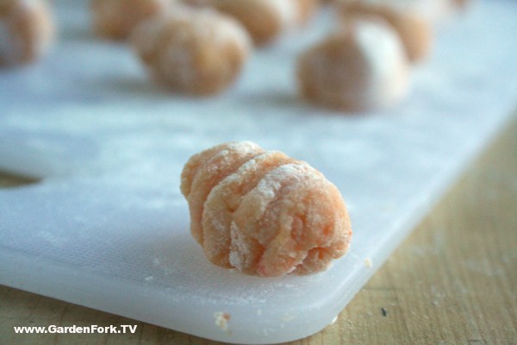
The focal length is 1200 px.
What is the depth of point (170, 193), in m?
0.23
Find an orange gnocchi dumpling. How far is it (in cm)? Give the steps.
Position in the image: (264, 210)
Edges: (181, 176), (348, 247)
Apparent size = sqrt((348 - 181)^2 + (247 - 176)^2) = 181 px
Real size ≈ 2.8 cm
Depth = focal length * real size / apparent size = 1200 * 2.8 / 181 = 18.6 cm
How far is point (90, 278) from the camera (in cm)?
19.0
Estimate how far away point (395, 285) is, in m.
0.20
